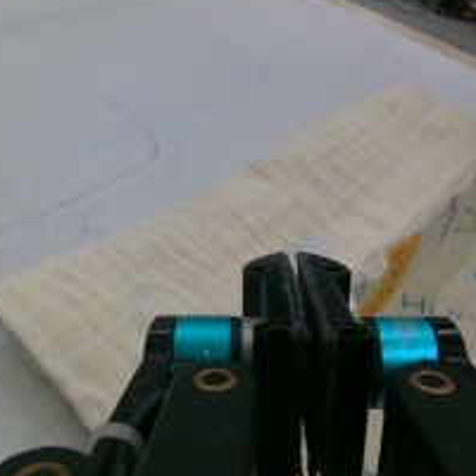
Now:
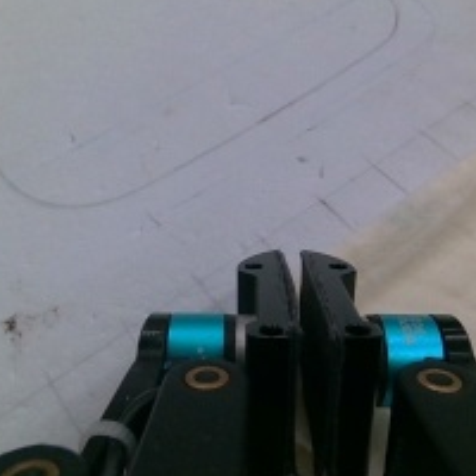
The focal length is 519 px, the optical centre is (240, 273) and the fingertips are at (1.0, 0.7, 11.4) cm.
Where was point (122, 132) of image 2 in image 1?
out of view
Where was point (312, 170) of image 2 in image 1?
[93, 236]
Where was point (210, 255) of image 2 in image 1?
[19, 288]
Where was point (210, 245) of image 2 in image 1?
[19, 281]
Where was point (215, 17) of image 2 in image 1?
[27, 140]
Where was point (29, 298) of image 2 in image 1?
out of view
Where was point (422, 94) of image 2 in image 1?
[168, 193]
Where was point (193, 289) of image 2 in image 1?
[6, 307]
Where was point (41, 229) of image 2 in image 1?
out of view
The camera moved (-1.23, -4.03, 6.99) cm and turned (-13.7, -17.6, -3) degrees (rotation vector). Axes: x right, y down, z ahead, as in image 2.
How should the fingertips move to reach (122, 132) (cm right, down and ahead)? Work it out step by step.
In image 1: out of view, so can't triangulate
Depth: about 15.1 cm
Right of the camera = (x - centre x) * depth / focal length = (122 - 240) * 15.1 / 519 = -3.4 cm
Down from the camera = (y - centre y) * depth / focal length = (132 - 273) * 15.1 / 519 = -4.1 cm
From the fingertips = (right, down, depth) - fingertips = (-3.4, -4.1, 15.1) - (1.0, 0.7, 11.4) = (-4.4, -4.8, 3.7) cm
Between the fingers? no
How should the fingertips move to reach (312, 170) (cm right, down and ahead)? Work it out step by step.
In image 1: (93, 236)
Lens distortion: small
With the camera's turn undone = (93, 236) rotated by (13.7, 17.6, 3) degrees = (259, 106)
Disparity in y = 106 - 170 = -64 px
Pixels from centre = 106 - 273 = -167 px
Depth = (focal length * move down - pixels from centre * move ahead) / disparity = (519 * (-4.03) - (-167) * 6.99) / (-64) = (-2091.57 - (-1167.33)) / (-64) = -924.24 / (-64) = 14.4 cm
Right of the camera = (x - centre x) * depth / focal length = (312 - 240) * 14.4 / 519 = 2.0 cm
Down from the camera = (y - centre y) * depth / focal length = (170 - 273) * 14.4 / 519 = -2.9 cm
From the fingertips = (right, down, depth) - fingertips = (2.0, -2.9, 14.4) - (1.0, 0.7, 11.4) = (1.0, -3.6, 3.0) cm
Between the fingers? no
